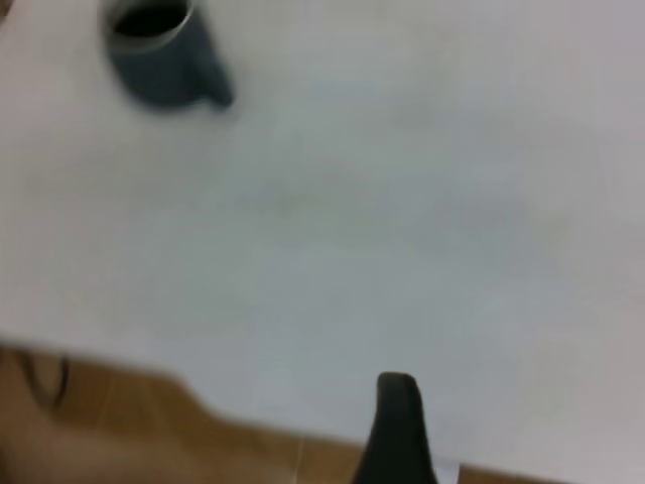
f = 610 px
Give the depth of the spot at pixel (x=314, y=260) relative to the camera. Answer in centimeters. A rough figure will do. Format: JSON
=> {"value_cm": 52}
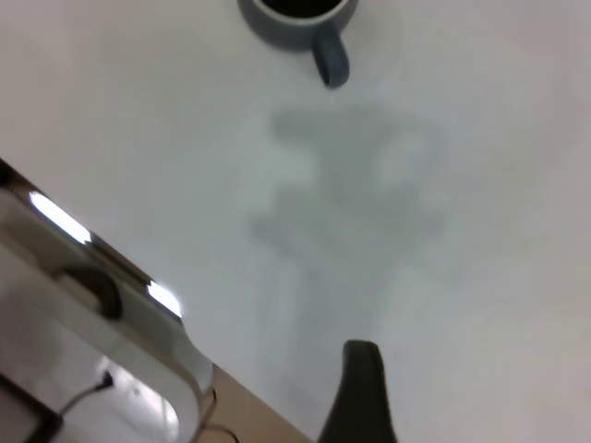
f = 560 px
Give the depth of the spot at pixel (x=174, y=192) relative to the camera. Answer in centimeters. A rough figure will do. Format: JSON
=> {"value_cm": 49}
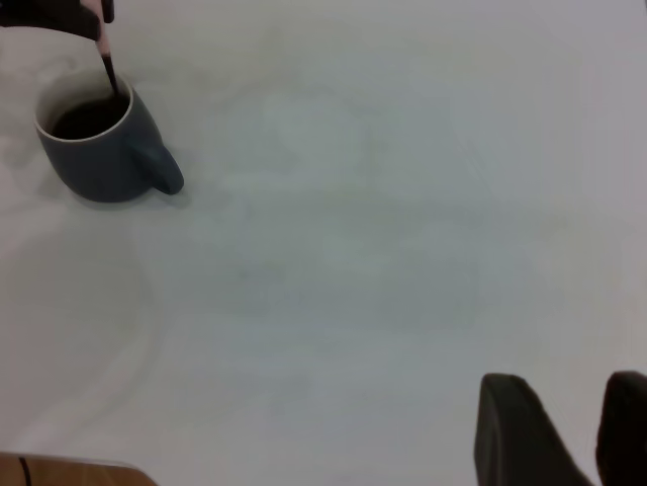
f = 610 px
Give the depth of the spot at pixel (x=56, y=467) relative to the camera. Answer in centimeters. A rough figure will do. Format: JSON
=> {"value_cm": 45}
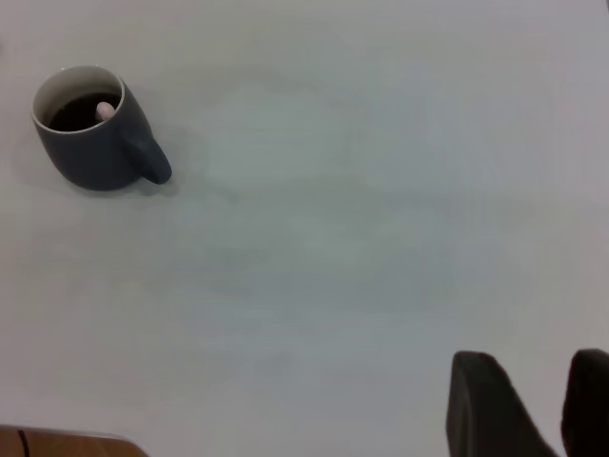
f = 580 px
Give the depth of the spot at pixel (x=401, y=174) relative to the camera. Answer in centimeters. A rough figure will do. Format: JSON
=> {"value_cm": 58}
